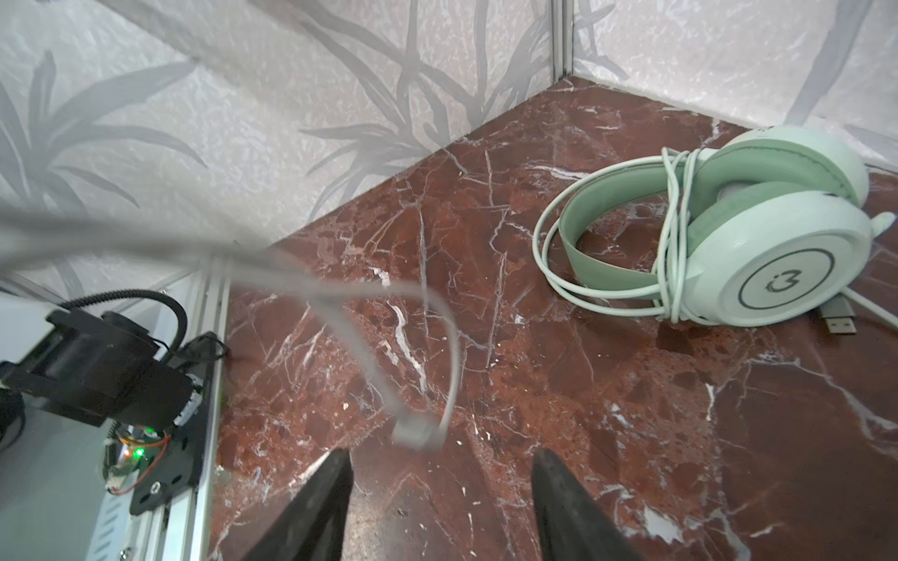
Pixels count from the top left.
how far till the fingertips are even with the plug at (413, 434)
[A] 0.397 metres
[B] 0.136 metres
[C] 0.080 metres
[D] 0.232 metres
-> [B] 0.136 metres
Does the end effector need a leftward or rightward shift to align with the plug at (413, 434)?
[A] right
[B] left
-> [B] left
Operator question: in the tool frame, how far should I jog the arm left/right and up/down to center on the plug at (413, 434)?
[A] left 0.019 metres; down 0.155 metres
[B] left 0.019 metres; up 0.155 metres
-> [A] left 0.019 metres; down 0.155 metres
